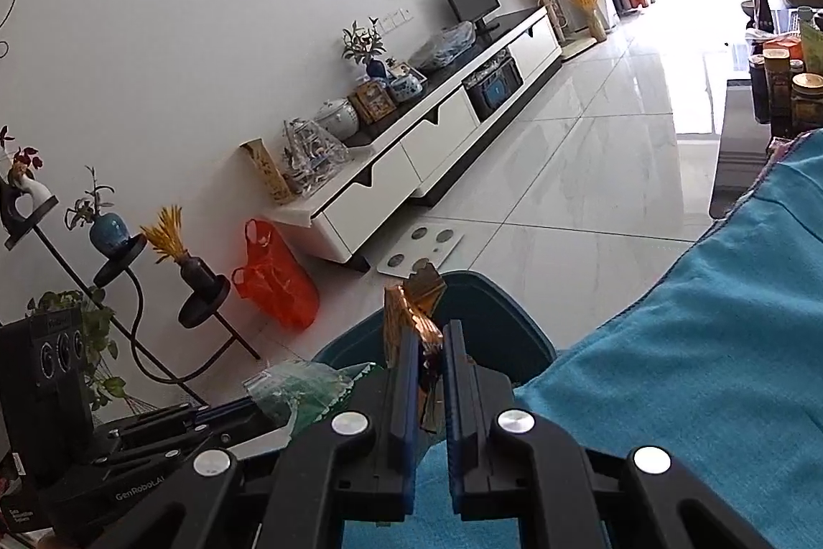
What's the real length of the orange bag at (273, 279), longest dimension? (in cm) 39.5 cm
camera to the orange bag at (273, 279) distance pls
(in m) 1.571 m
